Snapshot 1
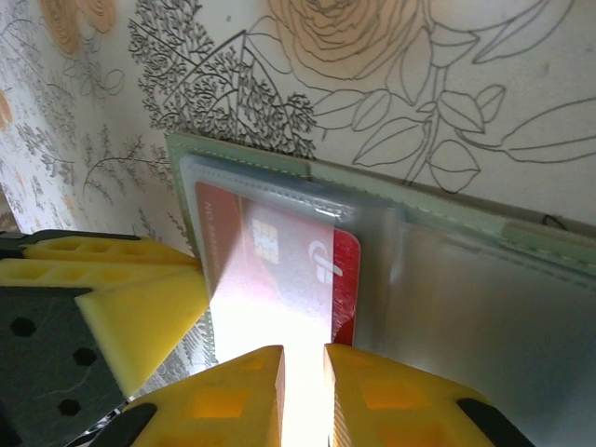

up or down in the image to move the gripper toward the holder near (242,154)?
up
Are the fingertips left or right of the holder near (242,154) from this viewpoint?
right
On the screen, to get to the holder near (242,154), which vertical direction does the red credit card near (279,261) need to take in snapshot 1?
up
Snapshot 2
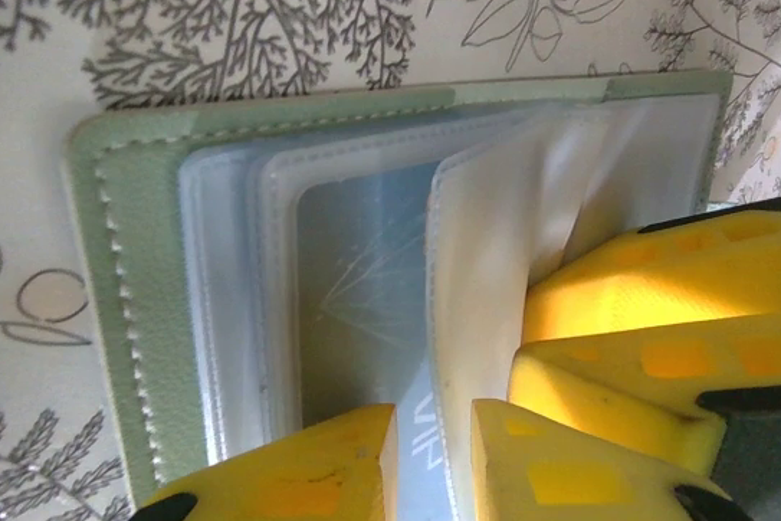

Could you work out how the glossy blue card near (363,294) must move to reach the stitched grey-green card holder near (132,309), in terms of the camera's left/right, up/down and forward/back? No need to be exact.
29 millimetres left, 0 millimetres down and 14 millimetres back
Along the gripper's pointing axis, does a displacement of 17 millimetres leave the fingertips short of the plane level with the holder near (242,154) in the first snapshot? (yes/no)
yes
